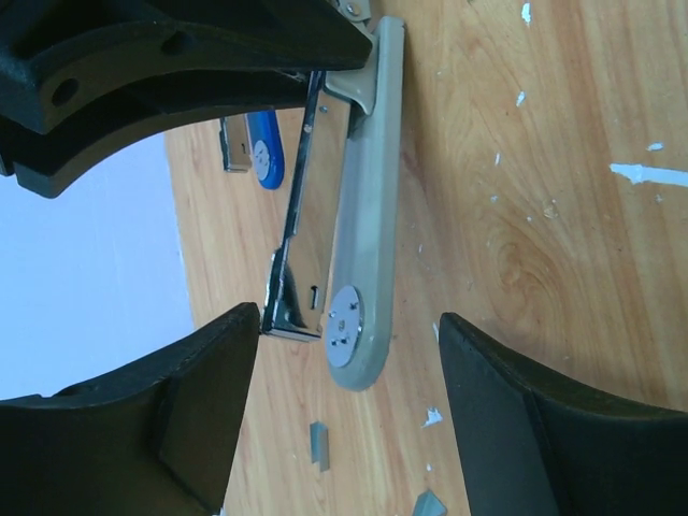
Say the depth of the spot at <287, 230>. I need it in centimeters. 14.4
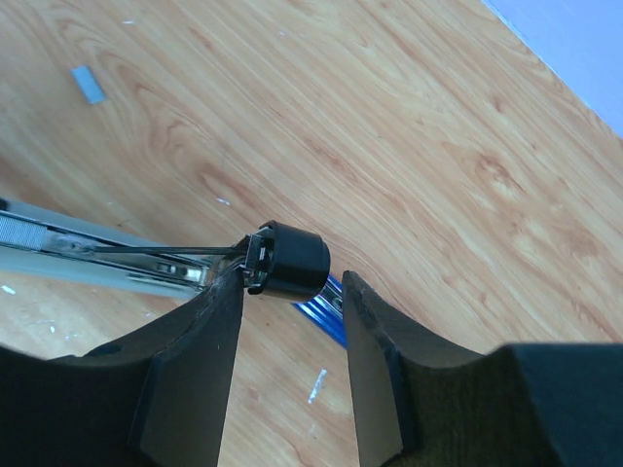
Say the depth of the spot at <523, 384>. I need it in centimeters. 3.3
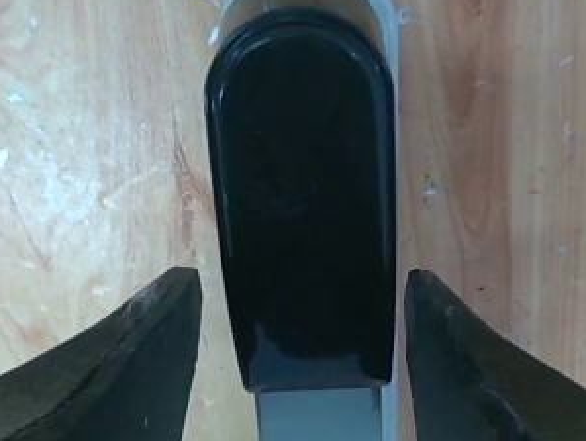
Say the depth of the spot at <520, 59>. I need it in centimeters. 16.1
